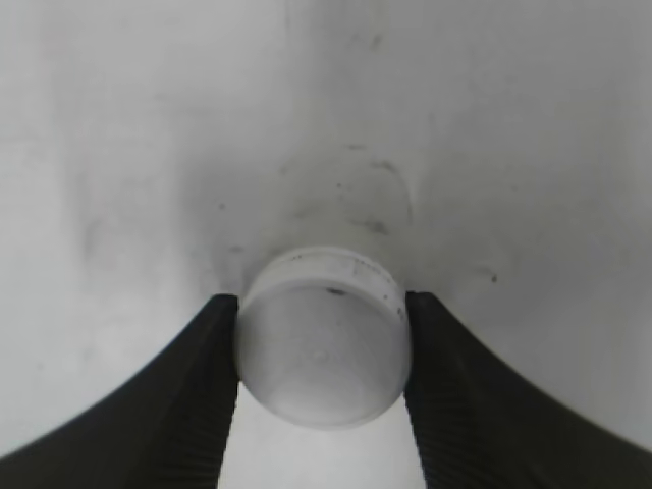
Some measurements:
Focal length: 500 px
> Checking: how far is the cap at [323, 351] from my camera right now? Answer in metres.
0.103
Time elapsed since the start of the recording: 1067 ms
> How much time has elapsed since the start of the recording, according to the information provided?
1067 ms
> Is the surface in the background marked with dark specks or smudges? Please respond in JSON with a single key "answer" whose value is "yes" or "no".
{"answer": "yes"}
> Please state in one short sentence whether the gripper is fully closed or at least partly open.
The gripper is partly open.
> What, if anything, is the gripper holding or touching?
A round, whitish object
